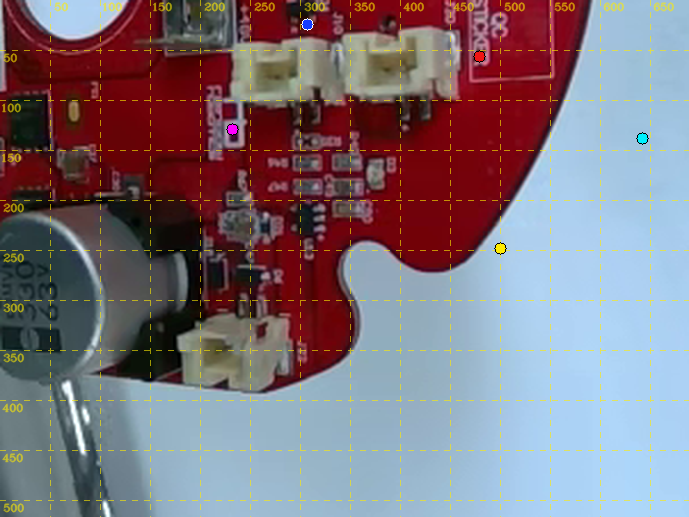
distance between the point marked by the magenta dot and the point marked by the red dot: 29 millimetres.
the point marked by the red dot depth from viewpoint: 91 millimetres.
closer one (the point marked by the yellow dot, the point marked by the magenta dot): The point marked by the magenta dot.
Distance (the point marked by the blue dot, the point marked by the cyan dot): 107 millimetres.
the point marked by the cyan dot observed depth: 183 millimetres.
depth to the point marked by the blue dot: 96 millimetres.
